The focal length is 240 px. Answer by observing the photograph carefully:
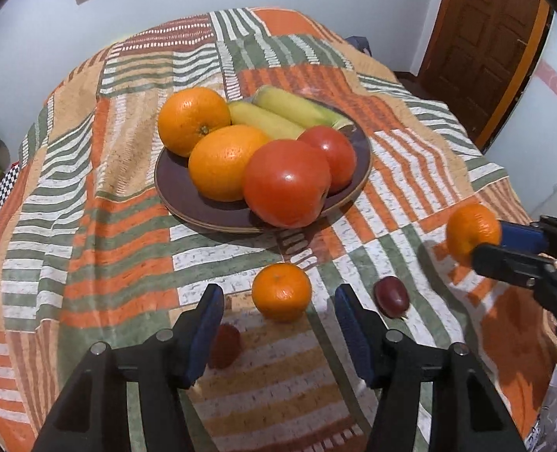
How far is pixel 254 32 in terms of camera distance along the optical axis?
33.6 cm

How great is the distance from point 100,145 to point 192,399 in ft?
0.901

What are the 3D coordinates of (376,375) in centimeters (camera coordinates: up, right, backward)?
(-4.7, 3.1, -6.0)

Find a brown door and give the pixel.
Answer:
(482, 44)

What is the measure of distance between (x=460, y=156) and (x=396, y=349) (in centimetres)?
24.7

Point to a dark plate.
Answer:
(186, 195)

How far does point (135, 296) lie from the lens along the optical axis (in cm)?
14.0

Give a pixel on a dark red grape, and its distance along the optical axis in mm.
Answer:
(392, 296), 127 mm

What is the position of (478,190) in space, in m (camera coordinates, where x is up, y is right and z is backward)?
(0.041, 0.226, -0.199)

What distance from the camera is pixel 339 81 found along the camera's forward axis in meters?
0.307

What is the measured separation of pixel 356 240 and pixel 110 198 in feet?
0.687

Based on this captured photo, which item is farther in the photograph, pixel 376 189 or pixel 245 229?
pixel 376 189

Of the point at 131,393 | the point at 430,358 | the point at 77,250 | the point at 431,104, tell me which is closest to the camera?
the point at 430,358

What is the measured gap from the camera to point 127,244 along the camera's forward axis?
0.523ft

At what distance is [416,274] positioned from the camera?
0.146 m

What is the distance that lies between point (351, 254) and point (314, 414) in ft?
0.350

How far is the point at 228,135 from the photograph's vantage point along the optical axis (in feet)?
0.501

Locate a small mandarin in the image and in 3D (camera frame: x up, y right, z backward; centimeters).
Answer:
[281, 291], at (-3.5, 0.2, -12.6)

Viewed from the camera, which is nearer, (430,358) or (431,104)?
(430,358)

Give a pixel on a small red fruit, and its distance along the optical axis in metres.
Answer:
[225, 345], 0.118 metres

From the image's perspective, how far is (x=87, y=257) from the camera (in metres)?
0.147

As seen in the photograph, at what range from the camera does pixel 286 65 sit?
0.295m
